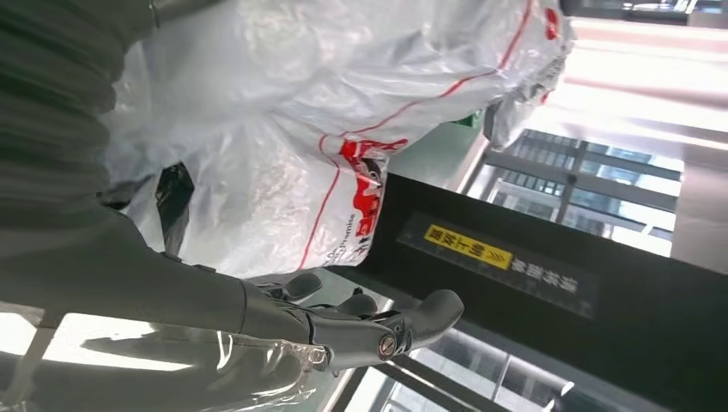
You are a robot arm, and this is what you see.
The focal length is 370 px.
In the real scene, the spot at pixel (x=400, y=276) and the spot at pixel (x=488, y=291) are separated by 7.2 cm, point to point.
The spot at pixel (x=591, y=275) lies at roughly 28.7 cm from the camera.
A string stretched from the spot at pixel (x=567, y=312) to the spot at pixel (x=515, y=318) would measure 3.8 cm.
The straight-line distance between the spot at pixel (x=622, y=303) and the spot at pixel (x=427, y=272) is 14.5 cm.
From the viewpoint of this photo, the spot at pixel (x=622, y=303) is 27.0 cm away.
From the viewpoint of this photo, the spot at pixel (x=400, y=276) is 31.6 cm away.
